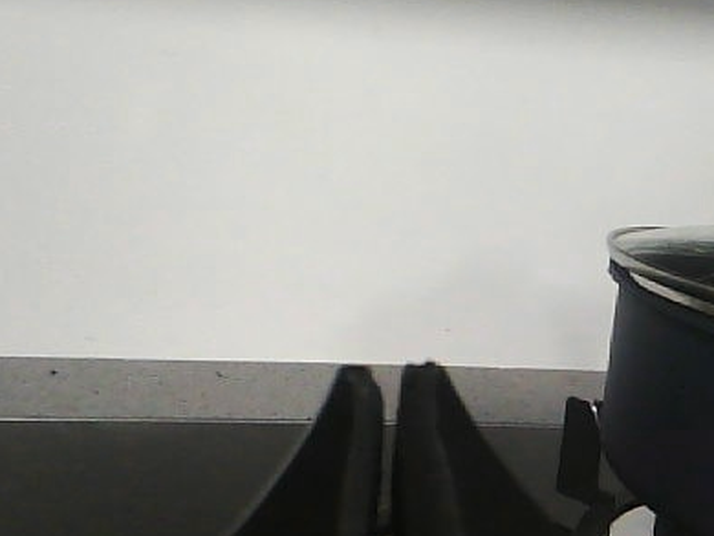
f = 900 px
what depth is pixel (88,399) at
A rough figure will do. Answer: That's 0.56 m.
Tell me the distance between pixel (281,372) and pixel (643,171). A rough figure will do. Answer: Looks like 0.28 m.
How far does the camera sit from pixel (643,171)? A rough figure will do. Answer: Approximately 0.61 m.
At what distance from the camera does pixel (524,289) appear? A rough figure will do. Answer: Around 0.63 m.
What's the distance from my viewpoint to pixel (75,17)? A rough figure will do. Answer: 0.54 m or so.
